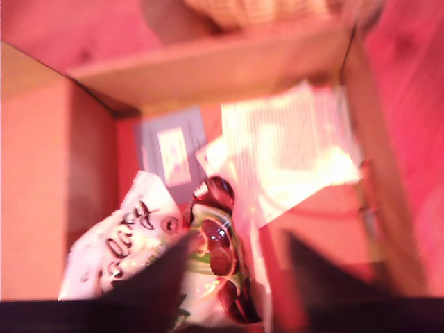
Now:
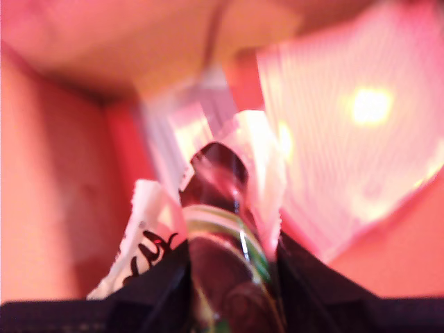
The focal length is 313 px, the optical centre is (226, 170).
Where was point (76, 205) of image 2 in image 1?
[77, 152]
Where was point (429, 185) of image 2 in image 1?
[341, 185]
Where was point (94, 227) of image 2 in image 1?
[86, 172]
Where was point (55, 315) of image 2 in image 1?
on the gripper
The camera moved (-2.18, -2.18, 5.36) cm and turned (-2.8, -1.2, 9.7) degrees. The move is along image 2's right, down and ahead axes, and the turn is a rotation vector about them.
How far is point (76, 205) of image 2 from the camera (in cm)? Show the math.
In image 1: (77, 152)
Lens distortion: small
With the camera's turn undone = (77, 152) rotated by (2.8, 1.2, -9.7) degrees = (82, 162)
Disparity in y = 162 - 205 = -43 px
Pixels from centre = 162 - 170 = -8 px
Depth = (focal length * move down - pixels from centre * move ahead) / disparity = (313 * (-2.18) - (-8) * 5.36) / (-43) = (-682.34 - (-42.88)) / (-43) = -639.46 / (-43) = 14.9 cm
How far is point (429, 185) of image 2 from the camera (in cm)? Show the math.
In image 1: (341, 185)
Lens distortion: small
With the camera's turn undone = (341, 185) rotated by (2.8, 1.2, -9.7) degrees = (348, 150)
Disparity in x = 348 - 429 = -81 px
Pixels from centre = 348 - 226 = 122 px
Depth = (focal length * move right - pixels from centre * move ahead) / disparity = (313 * (-2.18) - 122 * 5.36) / (-81) = (-682.34 - 653.92) / (-81) = -1336.26 / (-81) = 16.5 cm
